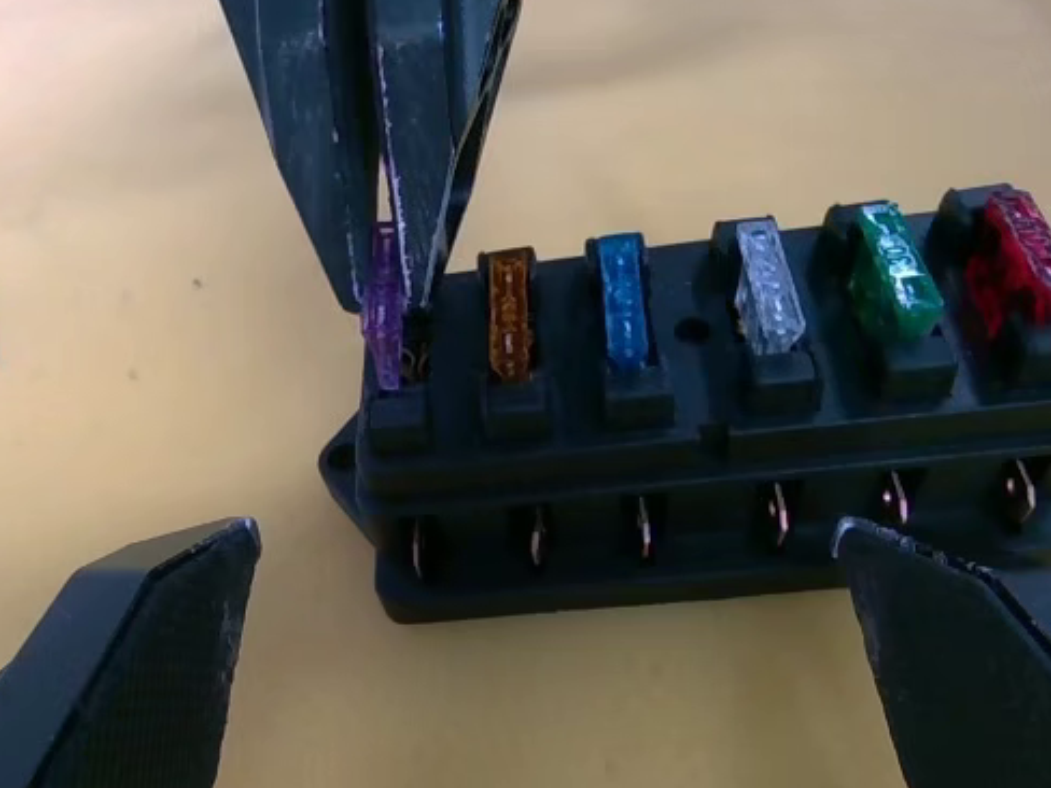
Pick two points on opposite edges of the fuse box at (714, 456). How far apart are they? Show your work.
Real size ≈ 4.9 cm
Edge pixels: (692, 244), (729, 595)
Size in the image = √((729 − 692)² + (595 − 244)²) = 353 px
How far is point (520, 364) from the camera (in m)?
0.101
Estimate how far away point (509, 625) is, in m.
0.120
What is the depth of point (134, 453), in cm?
14.8
